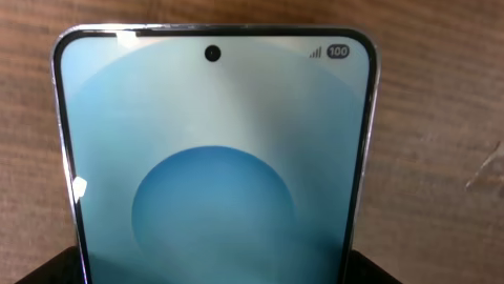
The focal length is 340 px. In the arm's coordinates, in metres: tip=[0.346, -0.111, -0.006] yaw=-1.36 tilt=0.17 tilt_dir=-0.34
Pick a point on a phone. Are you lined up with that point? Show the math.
Phone: at (214, 187)
Spot straight below the gripper: (211, 267)
Error right in the picture ~ 0.000 m
Error up in the picture ~ 0.028 m
Picture right, in the arm's axes = (cos(yaw), sin(yaw)) = (cos(-1.36), sin(-1.36)) = (0.209, -0.978)
Picture up, in the arm's axes = (-sin(yaw), cos(yaw)) = (0.978, 0.209)
Move = error right * picture right + error up * picture up = 0.000 * (0.209, -0.978) + 0.028 * (0.978, 0.209) = (0.027, 0.006) m
Goal = tip + move = (0.346, -0.111) + (0.027, 0.006) = (0.373, -0.105) m
Distance to move = sqrt(0.027**2 + 0.006**2) = 0.028 m
Lined up (within 0.02 m)? 0.028 >= 0.02, so no
